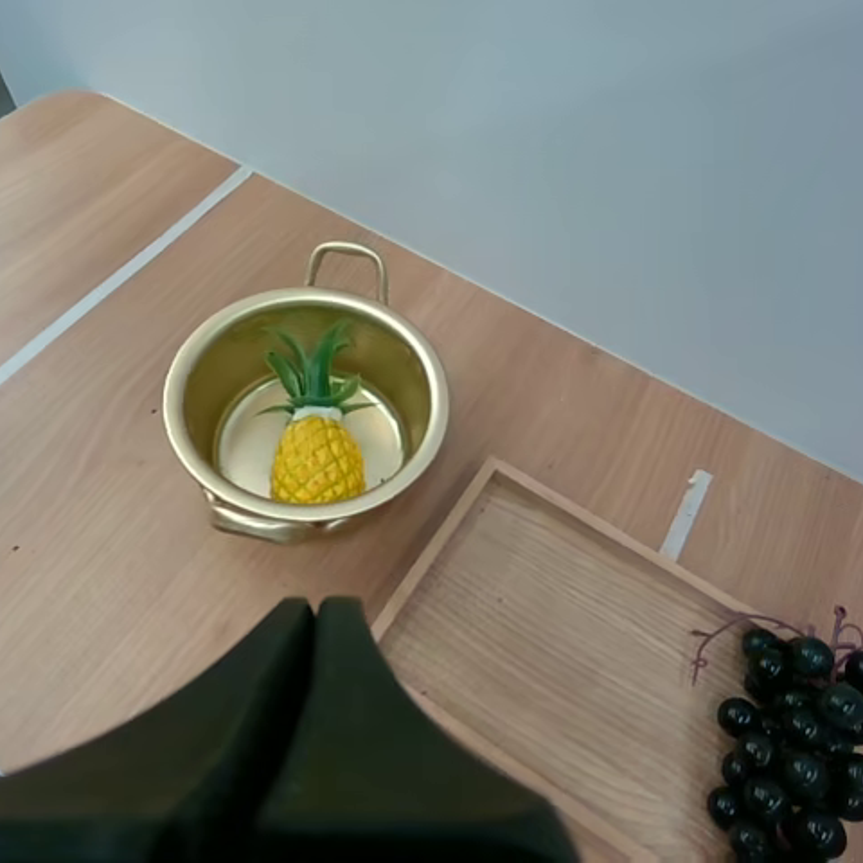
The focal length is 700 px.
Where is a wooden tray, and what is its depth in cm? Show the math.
Position in the image: (534, 628)
Edge pixels: (408, 573), (719, 765)
Apparent span = sqrt((719 - 408)**2 + (765 - 573)**2) = 365 px
True span ~ 19.9 cm
Distance = focal length * true span / apparent span = 700 * 19.9 / 365 = 38.2 cm
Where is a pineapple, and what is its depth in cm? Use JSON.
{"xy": [319, 468], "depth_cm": 39.9}
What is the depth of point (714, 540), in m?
0.459
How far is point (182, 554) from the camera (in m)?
0.425
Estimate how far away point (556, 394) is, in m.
0.511
